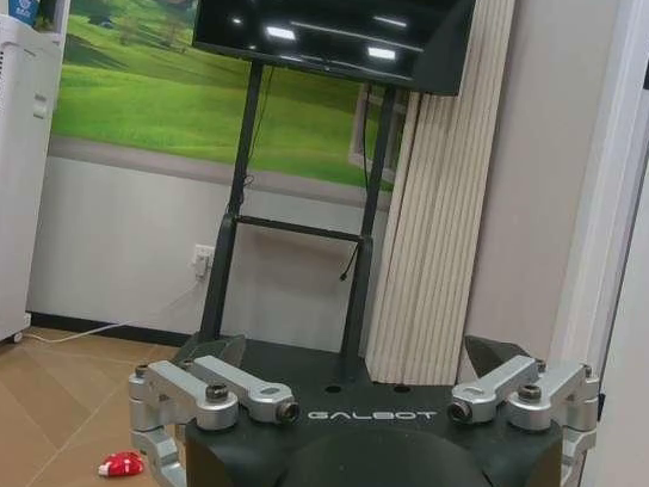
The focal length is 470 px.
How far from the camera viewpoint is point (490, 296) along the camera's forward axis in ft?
5.634

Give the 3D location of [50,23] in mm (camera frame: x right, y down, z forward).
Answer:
(-1056, -851, 1792)

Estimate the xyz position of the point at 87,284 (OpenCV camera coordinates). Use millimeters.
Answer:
(-960, 167, 1901)

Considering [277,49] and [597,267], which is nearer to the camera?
[597,267]

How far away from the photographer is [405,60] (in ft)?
5.374

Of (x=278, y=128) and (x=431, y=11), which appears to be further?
(x=278, y=128)

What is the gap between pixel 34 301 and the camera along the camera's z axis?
1.886m

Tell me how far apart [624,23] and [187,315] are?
177.9 centimetres

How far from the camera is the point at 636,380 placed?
124.9 centimetres

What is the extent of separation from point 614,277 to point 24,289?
1877mm

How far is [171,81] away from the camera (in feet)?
6.042

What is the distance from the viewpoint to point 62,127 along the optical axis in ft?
6.006

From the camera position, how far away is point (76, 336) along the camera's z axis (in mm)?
1870

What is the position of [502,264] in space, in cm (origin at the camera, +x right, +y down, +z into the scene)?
(64.1, 7.5, 166.2)

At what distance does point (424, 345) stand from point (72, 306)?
1.430 metres

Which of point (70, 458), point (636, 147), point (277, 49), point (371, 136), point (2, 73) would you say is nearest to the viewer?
point (70, 458)

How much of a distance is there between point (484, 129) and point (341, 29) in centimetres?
66.5

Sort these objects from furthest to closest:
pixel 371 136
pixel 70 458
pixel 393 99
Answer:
pixel 371 136
pixel 393 99
pixel 70 458

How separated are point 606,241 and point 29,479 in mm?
1483

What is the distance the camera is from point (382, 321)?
6.028 ft

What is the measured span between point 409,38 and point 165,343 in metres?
1.519

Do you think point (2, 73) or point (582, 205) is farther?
point (2, 73)

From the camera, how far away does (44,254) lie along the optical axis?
1878 millimetres
